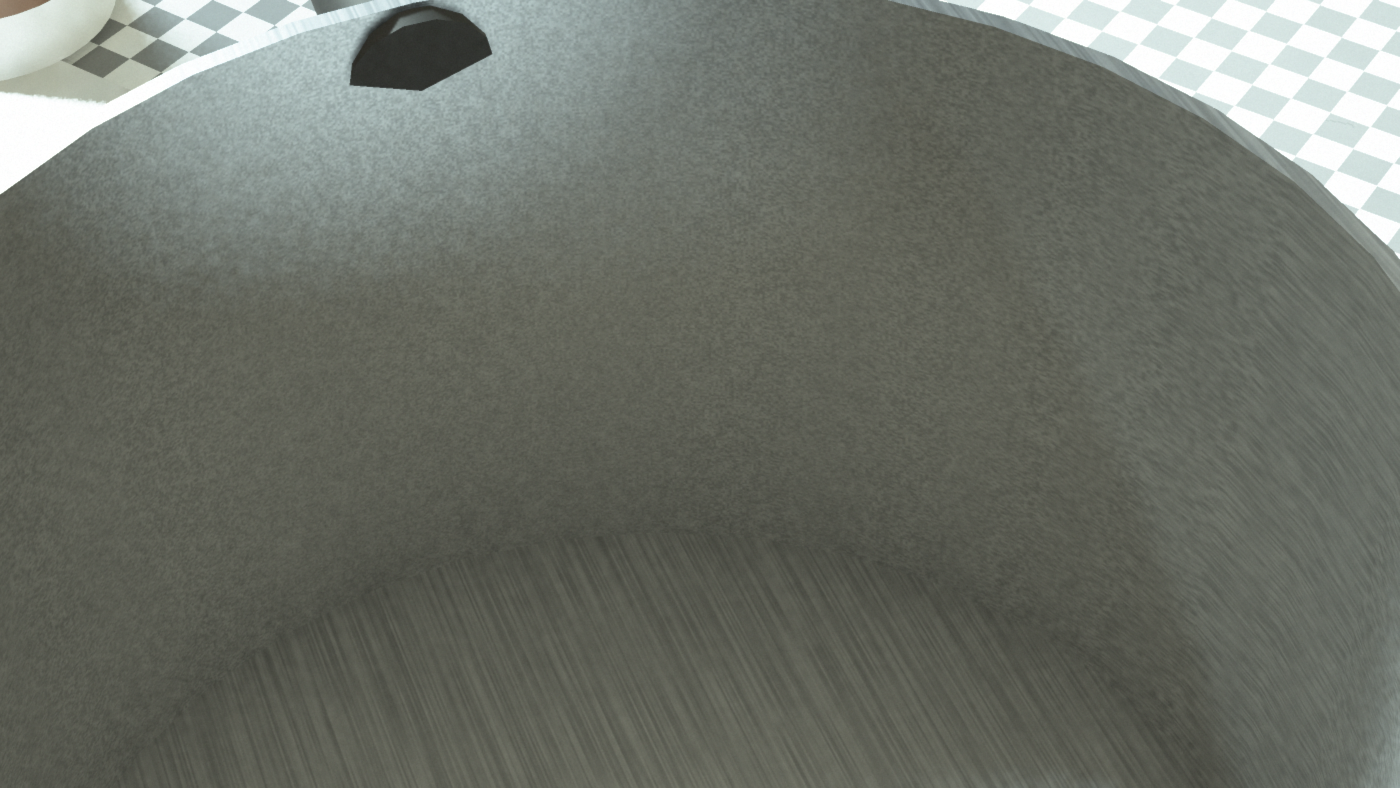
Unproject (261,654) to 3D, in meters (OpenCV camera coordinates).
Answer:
(-0.072, 0.043, 0.429)

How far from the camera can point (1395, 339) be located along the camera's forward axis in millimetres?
329

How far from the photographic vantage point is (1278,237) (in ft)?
1.15

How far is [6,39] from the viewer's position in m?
0.54

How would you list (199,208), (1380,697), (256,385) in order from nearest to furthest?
(1380,697), (199,208), (256,385)

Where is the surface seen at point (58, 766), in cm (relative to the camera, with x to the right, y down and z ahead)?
(-9.6, 5.5, 39.1)

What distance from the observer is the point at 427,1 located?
1.221 feet

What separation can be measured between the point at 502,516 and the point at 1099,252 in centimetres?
11.7

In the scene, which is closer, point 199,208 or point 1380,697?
point 1380,697

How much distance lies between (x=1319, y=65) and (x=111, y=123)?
29.6 cm

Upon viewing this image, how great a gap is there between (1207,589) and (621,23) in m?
0.12

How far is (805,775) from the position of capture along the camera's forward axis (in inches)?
16.19

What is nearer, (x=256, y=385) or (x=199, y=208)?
(x=199, y=208)

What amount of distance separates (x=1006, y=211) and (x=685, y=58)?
0.05 m

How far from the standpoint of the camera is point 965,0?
0.57 m

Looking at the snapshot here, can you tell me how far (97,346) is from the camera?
0.37m

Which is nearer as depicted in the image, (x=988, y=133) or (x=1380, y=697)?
(x=1380, y=697)

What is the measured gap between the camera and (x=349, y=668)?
1.401 feet

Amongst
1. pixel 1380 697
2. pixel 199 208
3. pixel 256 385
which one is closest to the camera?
pixel 1380 697

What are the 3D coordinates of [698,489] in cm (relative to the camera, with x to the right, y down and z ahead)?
(0.0, 1.6, 44.2)

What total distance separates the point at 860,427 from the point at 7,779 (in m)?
0.14

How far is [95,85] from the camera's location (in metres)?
0.55

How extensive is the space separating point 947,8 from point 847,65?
0.02 m
